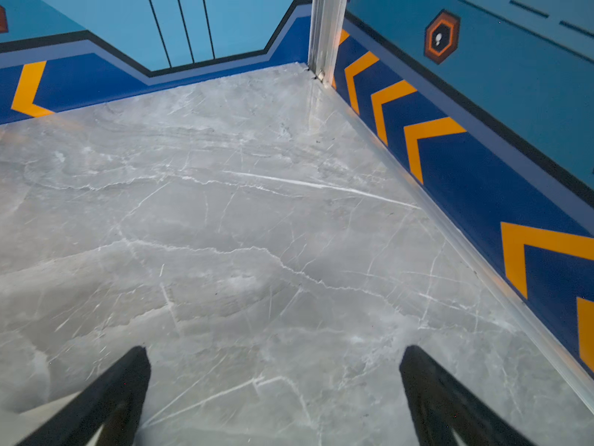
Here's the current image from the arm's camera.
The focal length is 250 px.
The depth gap between the spot at (117, 388) and the farther spot at (258, 73) is 344 millimeters.
From the camera's viewpoint, the farther of the spot at (93, 76) and the spot at (19, 23) is the spot at (93, 76).
Relative to the camera, the spot at (50, 330) sits at a depth of 196 millimeters.
The vector from the spot at (258, 73) to the spot at (490, 384) has a length of 464 millimeters.
The range from the camera to the spot at (205, 370) is 192 millimeters.
